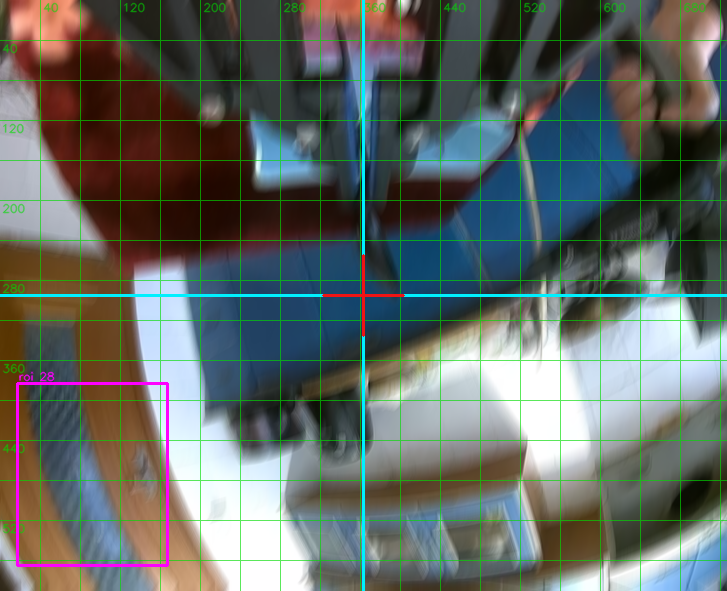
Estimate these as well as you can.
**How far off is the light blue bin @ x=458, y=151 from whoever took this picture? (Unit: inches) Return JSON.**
{"answer_in": 9.6}

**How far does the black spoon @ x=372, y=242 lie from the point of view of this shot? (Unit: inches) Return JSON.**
{"answer_in": 4.7}

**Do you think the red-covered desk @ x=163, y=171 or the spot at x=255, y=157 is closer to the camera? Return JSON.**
{"answer": "spot at x=255, y=157"}

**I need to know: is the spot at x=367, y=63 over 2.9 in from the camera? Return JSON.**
{"answer": true}

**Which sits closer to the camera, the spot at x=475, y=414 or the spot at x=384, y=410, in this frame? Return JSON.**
{"answer": "spot at x=475, y=414"}

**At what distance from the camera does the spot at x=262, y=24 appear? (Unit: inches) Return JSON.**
{"answer_in": 1.6}

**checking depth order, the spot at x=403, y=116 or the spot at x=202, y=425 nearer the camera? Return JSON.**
{"answer": "spot at x=403, y=116"}

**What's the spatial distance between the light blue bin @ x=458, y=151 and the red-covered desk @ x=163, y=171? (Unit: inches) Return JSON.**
{"answer_in": 10.8}

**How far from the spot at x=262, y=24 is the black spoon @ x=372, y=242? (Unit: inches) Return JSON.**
{"answer_in": 3.5}

